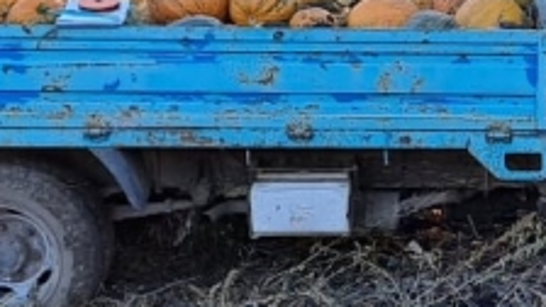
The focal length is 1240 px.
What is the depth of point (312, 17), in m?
5.156
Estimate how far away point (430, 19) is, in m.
5.074
